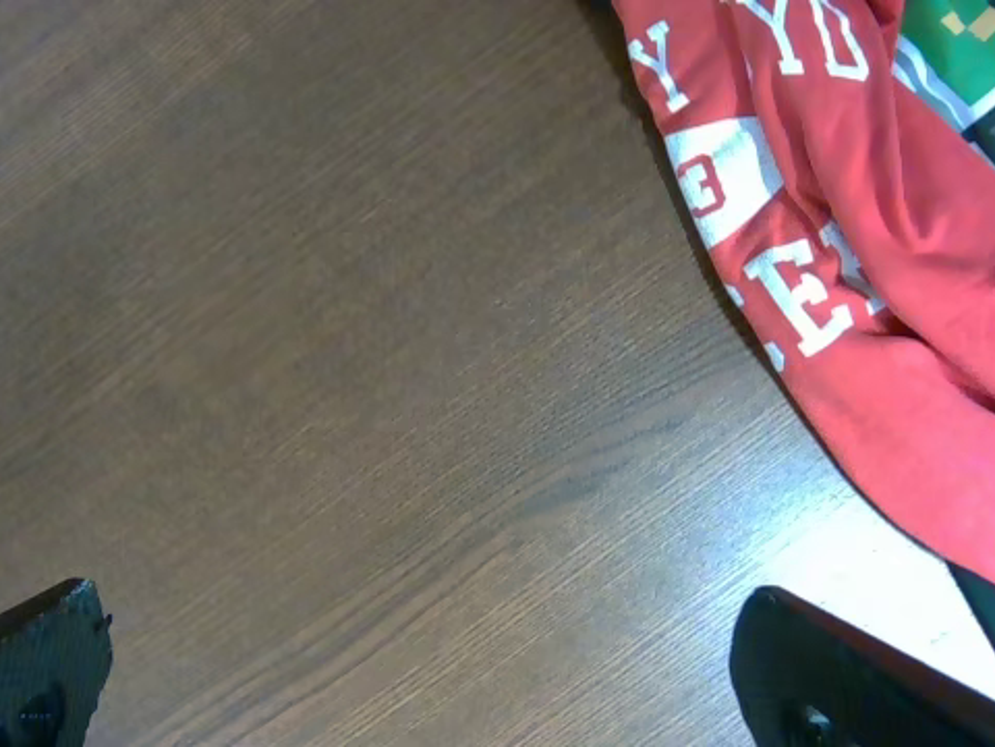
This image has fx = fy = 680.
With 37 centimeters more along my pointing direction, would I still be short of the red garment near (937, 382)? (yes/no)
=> No.
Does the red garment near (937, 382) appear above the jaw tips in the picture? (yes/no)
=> Yes.
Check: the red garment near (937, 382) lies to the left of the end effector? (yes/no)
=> No.
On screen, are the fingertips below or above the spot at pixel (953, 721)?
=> Above.
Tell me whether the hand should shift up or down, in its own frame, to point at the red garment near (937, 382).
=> Down.
